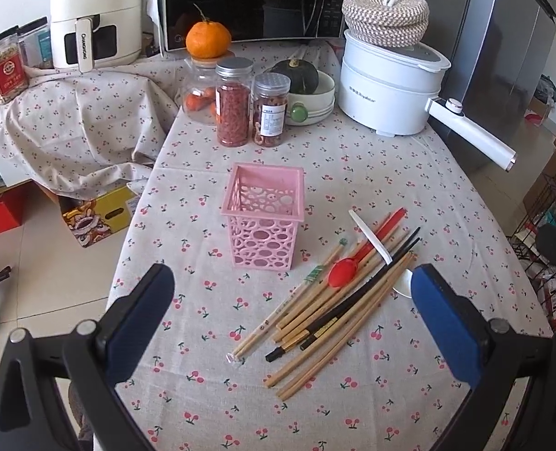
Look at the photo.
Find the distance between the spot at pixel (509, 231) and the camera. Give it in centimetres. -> That's 81.9 cm.
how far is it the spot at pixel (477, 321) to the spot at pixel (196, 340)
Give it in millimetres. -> Around 266 mm, point to point.
